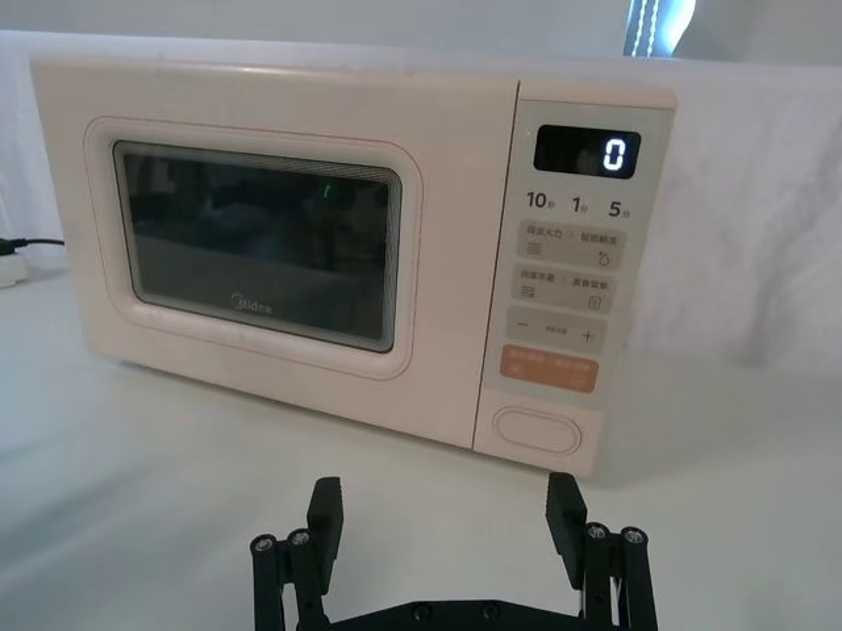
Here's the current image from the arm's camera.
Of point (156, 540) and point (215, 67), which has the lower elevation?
Of point (156, 540) and point (215, 67), point (156, 540) is lower.
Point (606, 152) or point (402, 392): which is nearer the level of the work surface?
The one that's lower is point (402, 392).
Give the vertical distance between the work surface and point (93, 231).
Relative to the work surface, the height of point (93, 231) is 12.4 cm.
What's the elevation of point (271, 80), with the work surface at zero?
Relative to the work surface, the height of point (271, 80) is 24.0 cm.
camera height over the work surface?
The lens's height over the work surface is 23.6 cm.
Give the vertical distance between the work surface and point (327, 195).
Measured up from the work surface, point (327, 195) is at 17.5 cm.
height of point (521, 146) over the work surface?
Relative to the work surface, the height of point (521, 146) is 21.6 cm.
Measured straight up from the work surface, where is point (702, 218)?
Relative to the work surface, the height of point (702, 218) is 13.6 cm.
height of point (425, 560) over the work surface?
Relative to the work surface, the height of point (425, 560) is 0.0 cm.
